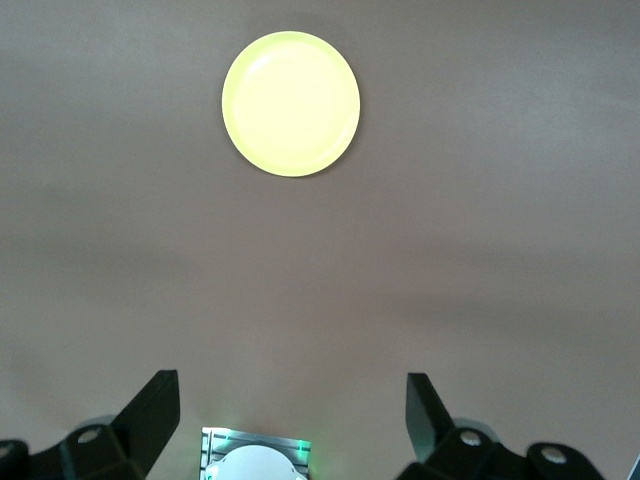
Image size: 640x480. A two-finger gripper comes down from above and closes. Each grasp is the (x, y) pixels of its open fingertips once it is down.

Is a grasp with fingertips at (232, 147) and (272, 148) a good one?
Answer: No

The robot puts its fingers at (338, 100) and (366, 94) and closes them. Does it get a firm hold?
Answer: Yes

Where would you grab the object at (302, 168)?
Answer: [[290, 24], [295, 55]]

